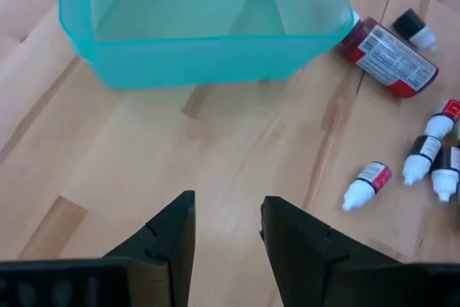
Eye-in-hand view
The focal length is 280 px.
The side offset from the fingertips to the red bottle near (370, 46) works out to 13.0 centimetres right.
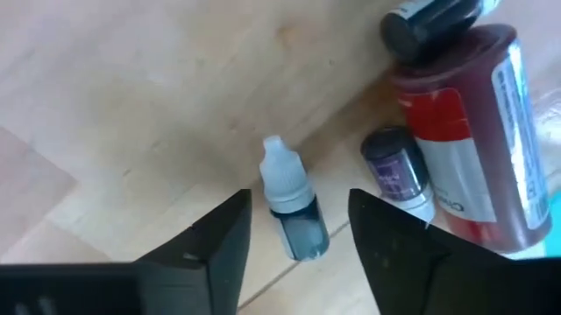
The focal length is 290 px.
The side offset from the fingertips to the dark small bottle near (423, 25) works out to 3.3 centimetres right.
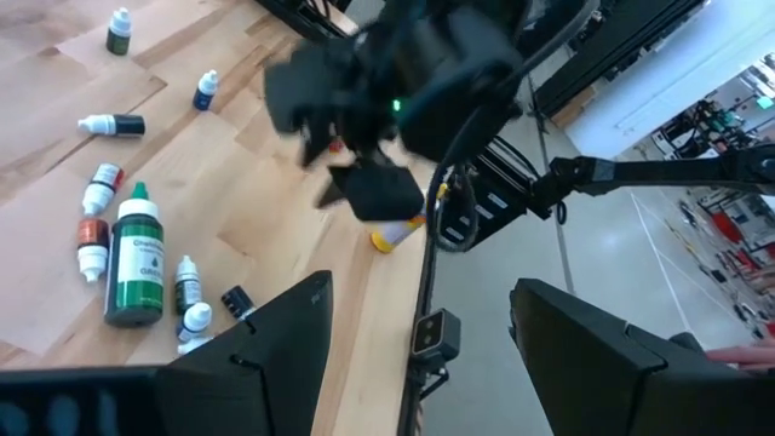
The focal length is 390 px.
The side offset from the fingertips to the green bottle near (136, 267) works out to 19.1 centimetres left.
